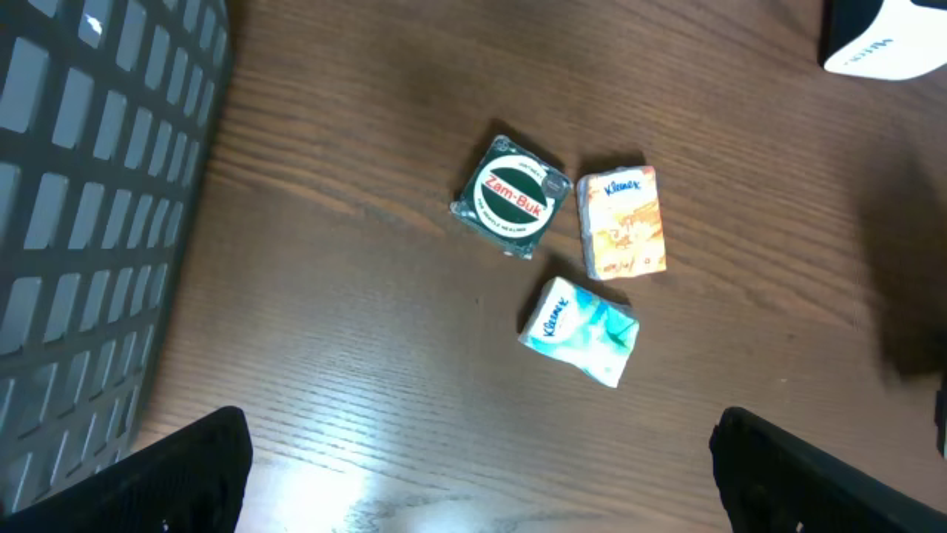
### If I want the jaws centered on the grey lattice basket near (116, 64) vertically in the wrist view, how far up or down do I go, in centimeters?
6.2 centimeters up

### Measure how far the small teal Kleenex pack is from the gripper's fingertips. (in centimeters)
23.8 centimeters

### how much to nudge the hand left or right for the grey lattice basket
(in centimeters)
13.5 centimeters to the left

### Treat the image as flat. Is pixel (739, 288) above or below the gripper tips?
above

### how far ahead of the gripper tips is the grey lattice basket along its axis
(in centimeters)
12.2 centimeters

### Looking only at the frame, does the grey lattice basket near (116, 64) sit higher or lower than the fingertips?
higher

